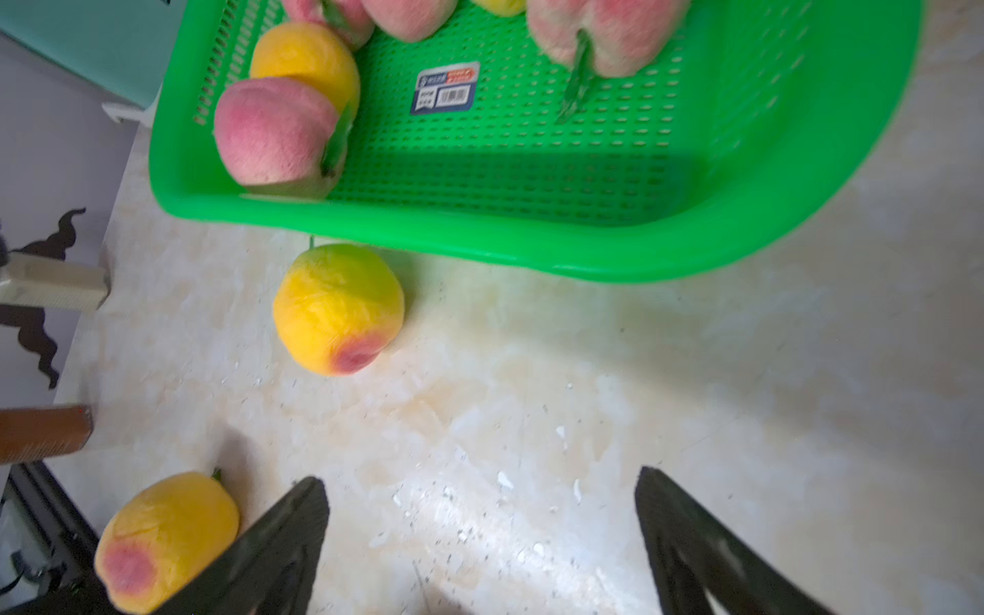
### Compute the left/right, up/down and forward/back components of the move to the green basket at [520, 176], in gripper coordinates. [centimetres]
Measured from the fingertips in the gripper frame, the green basket at [520, 176] lies 2.3 centimeters to the right, 5.4 centimeters up and 17.1 centimeters forward.

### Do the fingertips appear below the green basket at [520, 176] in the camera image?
Yes.

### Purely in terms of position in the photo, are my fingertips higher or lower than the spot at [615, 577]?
In the photo, the fingertips appear higher than the spot at [615, 577].

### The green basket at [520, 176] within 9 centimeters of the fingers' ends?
no

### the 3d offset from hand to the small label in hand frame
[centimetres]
Shift 2.9 centimeters to the left, 10.5 centimeters up and 23.4 centimeters forward.

